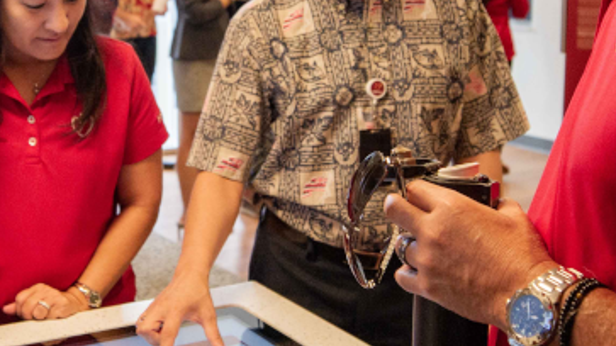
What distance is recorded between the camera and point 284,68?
74.9 inches

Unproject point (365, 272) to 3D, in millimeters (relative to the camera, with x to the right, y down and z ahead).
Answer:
(65, 115, 1184)

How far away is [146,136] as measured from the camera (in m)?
1.87

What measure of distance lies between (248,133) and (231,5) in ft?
13.5

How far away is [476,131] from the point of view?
2030 millimetres

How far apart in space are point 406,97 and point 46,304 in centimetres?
78

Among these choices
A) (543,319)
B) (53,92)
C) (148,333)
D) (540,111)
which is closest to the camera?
(543,319)

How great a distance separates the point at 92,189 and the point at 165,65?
6056 millimetres

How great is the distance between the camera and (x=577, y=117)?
34.0 inches

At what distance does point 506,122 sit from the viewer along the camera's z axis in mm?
2028

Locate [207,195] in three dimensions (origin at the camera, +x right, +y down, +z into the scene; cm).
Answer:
(-18, 4, 181)

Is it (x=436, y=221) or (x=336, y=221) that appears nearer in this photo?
(x=436, y=221)

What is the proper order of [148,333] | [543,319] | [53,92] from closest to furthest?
[543,319] < [148,333] < [53,92]

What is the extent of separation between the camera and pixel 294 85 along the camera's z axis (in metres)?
1.90

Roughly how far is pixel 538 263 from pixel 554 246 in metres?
0.07

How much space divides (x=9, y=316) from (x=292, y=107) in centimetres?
65

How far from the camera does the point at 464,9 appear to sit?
6.57 ft

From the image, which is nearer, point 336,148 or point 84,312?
point 84,312

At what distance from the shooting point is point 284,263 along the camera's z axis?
2.04 m

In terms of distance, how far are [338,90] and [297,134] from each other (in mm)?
116

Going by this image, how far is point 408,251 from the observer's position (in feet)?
3.00

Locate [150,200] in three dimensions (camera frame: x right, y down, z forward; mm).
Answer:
(-302, 54, 1891)

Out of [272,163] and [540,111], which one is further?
[540,111]
